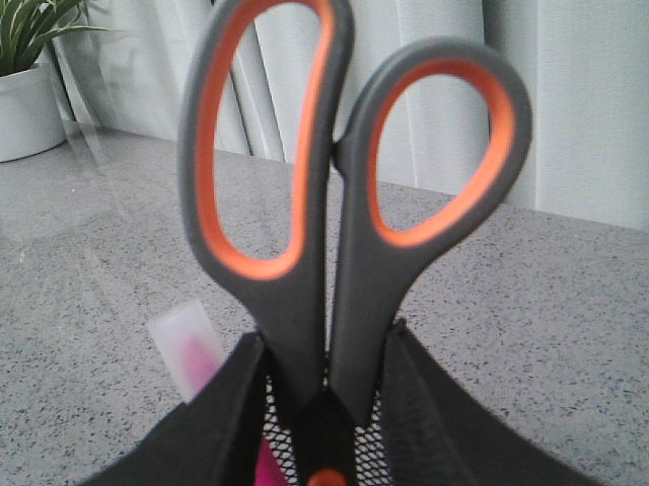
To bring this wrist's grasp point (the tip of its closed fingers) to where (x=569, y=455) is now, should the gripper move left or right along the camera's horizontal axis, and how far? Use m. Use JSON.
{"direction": "right", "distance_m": 0.104}

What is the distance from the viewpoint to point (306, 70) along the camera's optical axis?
0.503 meters

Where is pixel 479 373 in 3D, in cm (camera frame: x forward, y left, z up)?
(26.8, -8.1, -7.6)

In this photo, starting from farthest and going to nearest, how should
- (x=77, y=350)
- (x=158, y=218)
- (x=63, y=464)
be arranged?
(x=158, y=218), (x=77, y=350), (x=63, y=464)

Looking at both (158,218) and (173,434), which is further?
(158,218)

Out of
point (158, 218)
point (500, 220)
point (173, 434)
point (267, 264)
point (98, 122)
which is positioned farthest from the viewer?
point (98, 122)

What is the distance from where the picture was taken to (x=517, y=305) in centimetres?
31.2

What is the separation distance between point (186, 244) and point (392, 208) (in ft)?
0.639

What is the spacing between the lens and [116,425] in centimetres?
27.1

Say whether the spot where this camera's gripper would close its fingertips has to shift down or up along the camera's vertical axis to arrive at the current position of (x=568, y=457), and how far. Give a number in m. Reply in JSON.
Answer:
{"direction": "down", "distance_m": 0.066}

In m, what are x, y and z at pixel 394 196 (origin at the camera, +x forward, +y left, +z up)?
(0.484, -0.065, 0.035)

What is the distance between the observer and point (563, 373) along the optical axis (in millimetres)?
259

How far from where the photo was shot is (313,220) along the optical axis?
0.303 feet

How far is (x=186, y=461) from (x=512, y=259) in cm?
32.8

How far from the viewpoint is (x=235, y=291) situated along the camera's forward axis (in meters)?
0.095

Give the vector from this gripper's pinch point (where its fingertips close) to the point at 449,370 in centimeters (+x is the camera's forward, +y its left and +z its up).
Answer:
(15.5, -6.6, -4.4)

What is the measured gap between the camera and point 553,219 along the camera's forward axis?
0.399 metres

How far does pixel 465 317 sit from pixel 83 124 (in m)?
0.986

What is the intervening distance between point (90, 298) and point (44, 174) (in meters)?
0.439

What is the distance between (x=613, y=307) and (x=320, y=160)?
0.274m

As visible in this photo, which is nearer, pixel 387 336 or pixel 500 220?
pixel 387 336

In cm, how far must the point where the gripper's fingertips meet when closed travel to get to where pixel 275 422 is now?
2.8

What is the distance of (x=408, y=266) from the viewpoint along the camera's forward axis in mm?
95

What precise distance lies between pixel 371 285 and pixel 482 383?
19.3 cm

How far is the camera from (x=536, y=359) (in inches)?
10.61

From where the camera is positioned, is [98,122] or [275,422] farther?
[98,122]

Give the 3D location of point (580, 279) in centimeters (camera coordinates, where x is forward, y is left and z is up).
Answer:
(32.5, -16.4, -3.1)
